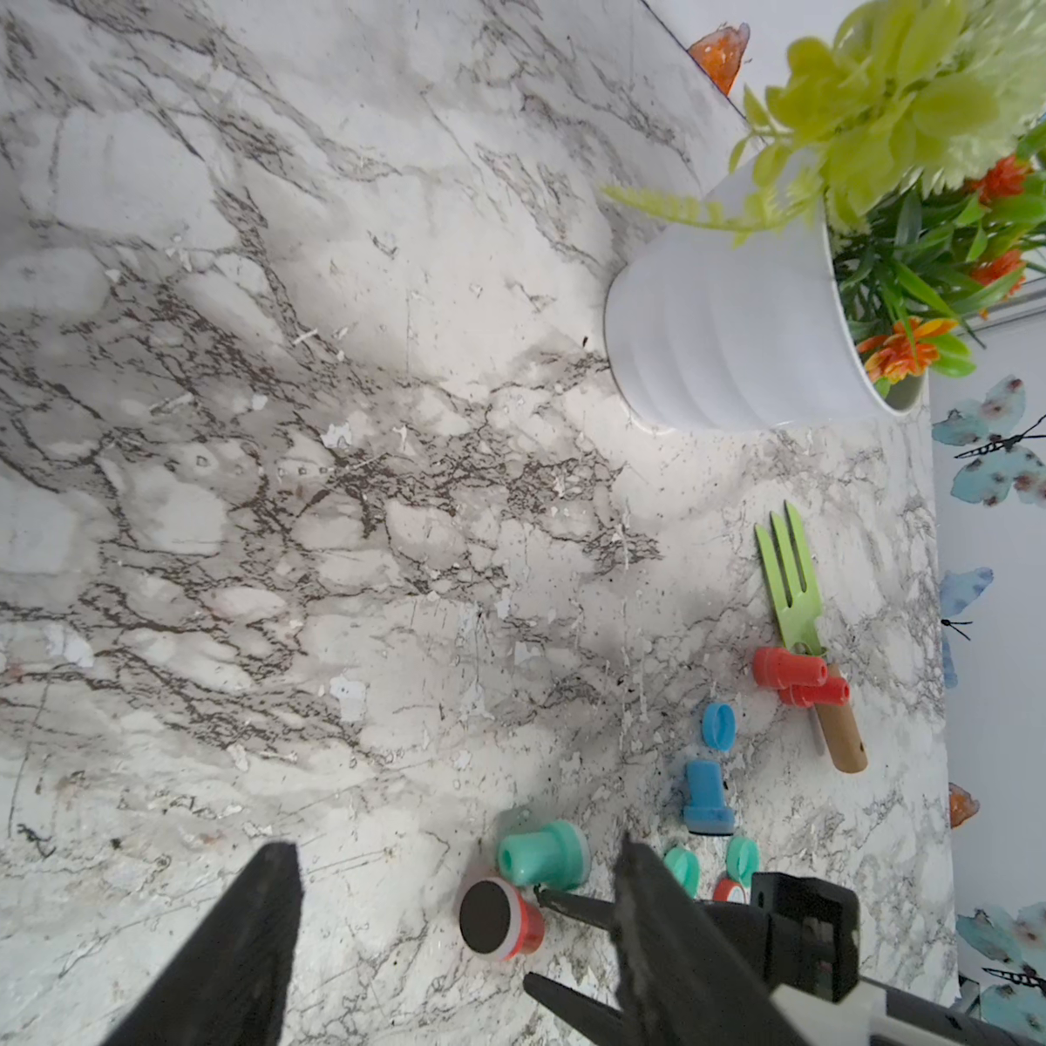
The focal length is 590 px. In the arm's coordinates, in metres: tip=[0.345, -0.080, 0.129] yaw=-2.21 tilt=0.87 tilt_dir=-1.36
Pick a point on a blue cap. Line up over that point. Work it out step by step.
Blue cap: at (706, 815)
Going straight down, the gripper lands at: (223, 749)
Gap right in the picture: about 0.254 m
Gap up in the picture: about -0.059 m
Picture right, in the arm's axes = (cos(yaw), sin(yaw)) = (cos(-2.21), sin(-2.21)) = (-0.597, -0.803)
Picture up, in the arm's axes = (-sin(yaw), cos(yaw)) = (0.803, -0.597)
Move = gap right * picture right + gap up * picture up = 0.254 * (-0.597, -0.803) + (-0.059) * (0.803, -0.597) = (-0.199, -0.169) m
Target = tip + move = (0.345, -0.080) + (-0.199, -0.169) = (0.146, -0.249) m
Distance to move = sqrt((-0.199)^2 + (-0.169)^2) = 0.261 m
Lined up to begin with (within 0.02 m)? 0.261 >= 0.02, so no
